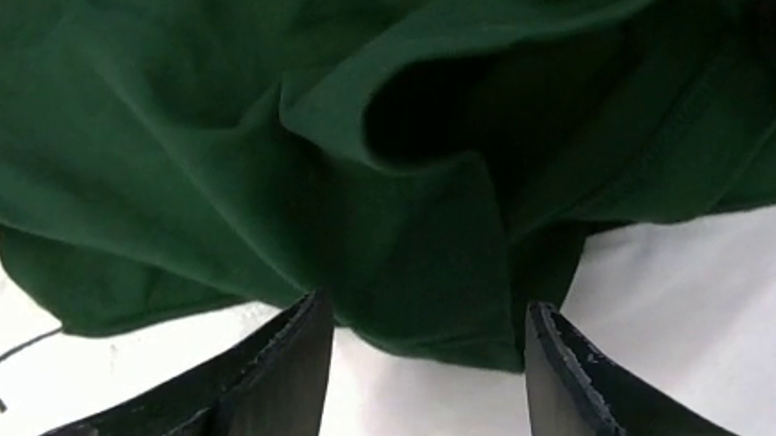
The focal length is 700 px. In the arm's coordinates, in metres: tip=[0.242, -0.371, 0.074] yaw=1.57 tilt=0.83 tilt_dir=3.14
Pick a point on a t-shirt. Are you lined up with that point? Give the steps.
T-shirt: pixel (245, 13)
Spot straight below the gripper: (431, 297)
Gap right in the picture ≈ -0.052 m
Gap up in the picture ≈ 0.073 m
Picture right, in the arm's axes = (cos(yaw), sin(yaw)) = (cos(1.57), sin(1.57)) = (0.001, 1.000)
Picture up, in the arm's axes = (-sin(yaw), cos(yaw)) = (-1.000, 0.001)
Move = gap right × picture right + gap up × picture up = -0.052 × (0.001, 1.000) + 0.073 × (-1.000, 0.001) = (-0.073, -0.052) m
Target = tip + move = (0.242, -0.371) + (-0.073, -0.052) = (0.169, -0.423) m
Distance to move = √((-0.073)² + (-0.052)²) = 0.090 m
Lined up (within 0.02 m)? 0.090 ≥ 0.02, so no
